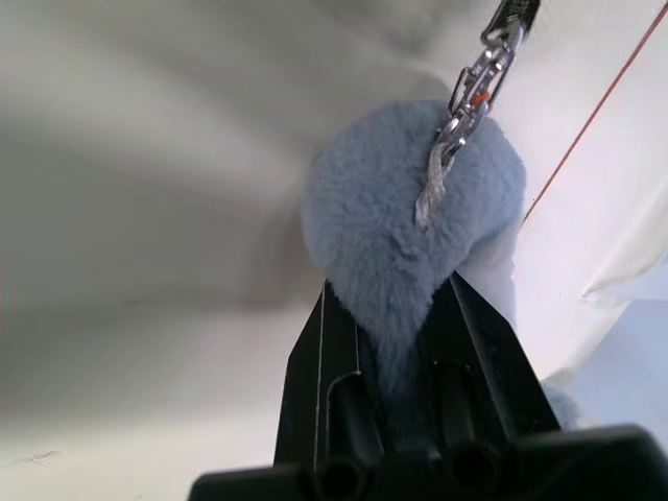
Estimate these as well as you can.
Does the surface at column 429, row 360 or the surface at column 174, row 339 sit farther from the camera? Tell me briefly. The more distant is the surface at column 174, row 339.
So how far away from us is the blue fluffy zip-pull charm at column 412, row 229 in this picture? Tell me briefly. It's roughly 69 mm from the lens.
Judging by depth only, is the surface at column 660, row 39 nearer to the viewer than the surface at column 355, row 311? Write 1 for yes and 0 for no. 0
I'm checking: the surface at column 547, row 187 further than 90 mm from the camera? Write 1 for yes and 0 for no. 1
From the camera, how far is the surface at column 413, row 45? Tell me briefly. Looks like 88 mm.
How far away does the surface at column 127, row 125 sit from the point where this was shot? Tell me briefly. 70 mm.
